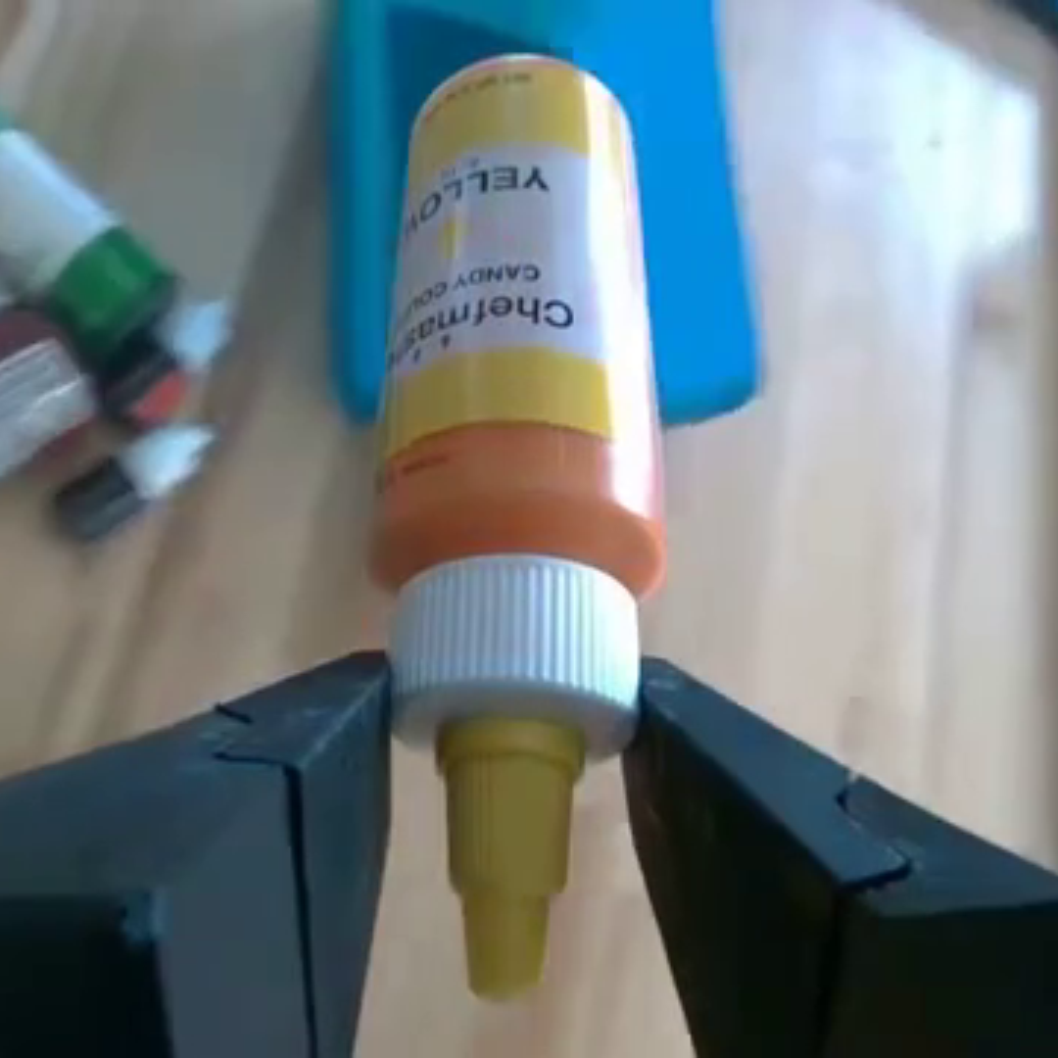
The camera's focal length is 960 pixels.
(1) Edge to edge, how wide is the orange bottle at (515, 553)?
Solution: 3.1 cm
(2) What's the range from the camera to the orange bottle at (515, 553)?
Solution: 10.0 cm
